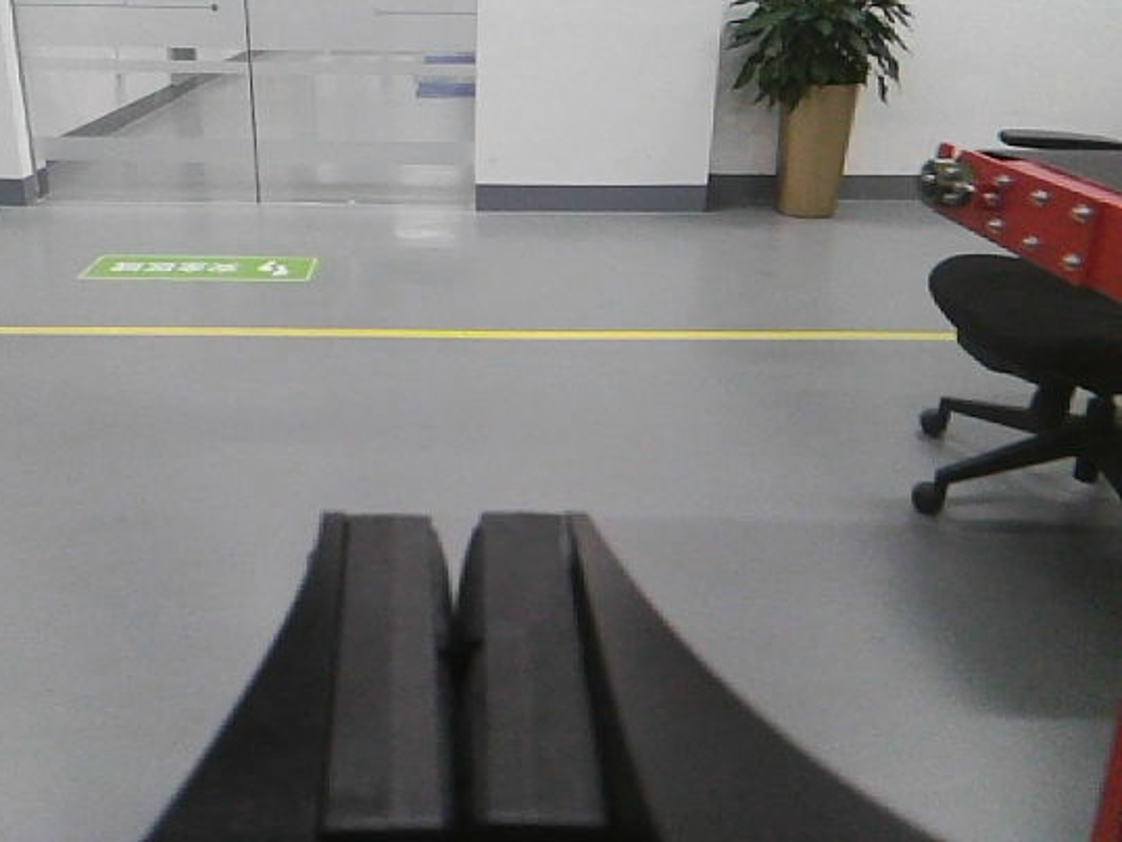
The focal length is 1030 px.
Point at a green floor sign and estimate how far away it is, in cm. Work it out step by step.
Location: (113, 267)
Edge pixels: (88, 267), (313, 267)
Apparent size = 313 − 88 = 225 px
Physical size ≈ 73.3 cm
Depth = focal length × physical size ÷ apparent size = 1030 × 73.3 ÷ 225 = 335.6 cm
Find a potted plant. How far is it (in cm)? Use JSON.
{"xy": [818, 30], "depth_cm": 379.8}
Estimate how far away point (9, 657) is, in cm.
154.9
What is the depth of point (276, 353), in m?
2.685
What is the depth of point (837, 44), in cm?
381.8
